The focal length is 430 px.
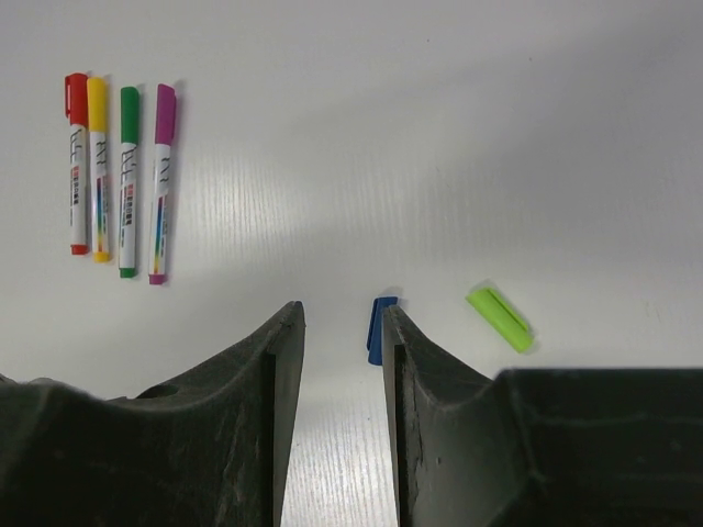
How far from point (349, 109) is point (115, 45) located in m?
0.204

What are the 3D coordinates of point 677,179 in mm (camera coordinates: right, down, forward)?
(163, -42, 219)

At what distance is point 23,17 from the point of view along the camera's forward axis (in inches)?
14.17

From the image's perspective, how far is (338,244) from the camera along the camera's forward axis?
27.2 centimetres

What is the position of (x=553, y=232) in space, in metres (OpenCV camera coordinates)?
(0.106, -0.015, 0.236)

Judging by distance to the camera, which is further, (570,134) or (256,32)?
(256,32)

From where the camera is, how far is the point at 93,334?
1.066 ft

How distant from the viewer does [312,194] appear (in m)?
0.278

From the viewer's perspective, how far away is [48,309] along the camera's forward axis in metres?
0.339

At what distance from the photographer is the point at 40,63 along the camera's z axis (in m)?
0.353

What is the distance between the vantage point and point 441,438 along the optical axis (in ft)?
0.201

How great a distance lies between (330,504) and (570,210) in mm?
225

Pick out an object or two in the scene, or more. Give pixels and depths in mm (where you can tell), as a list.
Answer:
- blue cap (378, 329)
- light green cap (500, 318): 235 mm

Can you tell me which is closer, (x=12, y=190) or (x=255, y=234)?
(x=255, y=234)

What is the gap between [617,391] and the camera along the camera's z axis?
36 millimetres

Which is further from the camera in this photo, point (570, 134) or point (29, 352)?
point (29, 352)

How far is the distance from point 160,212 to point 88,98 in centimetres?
11.4

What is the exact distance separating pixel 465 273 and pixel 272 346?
168mm
